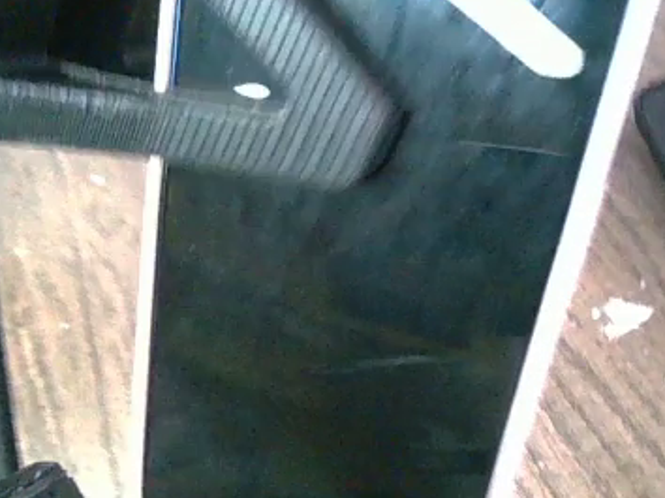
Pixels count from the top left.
is the point at [448, 188] behind the point at [27, 374] depth-wise
A. Yes
B. No
=> B
Tell me the distance between the point at [27, 374] and the point at [448, 188].
A. 81 millimeters
B. 312 millimeters
C. 159 millimeters
=> B
distance from camera to the point at [44, 160]?
A. 105 millimeters
B. 51 millimeters
C. 216 millimeters
D. 444 millimeters
=> D
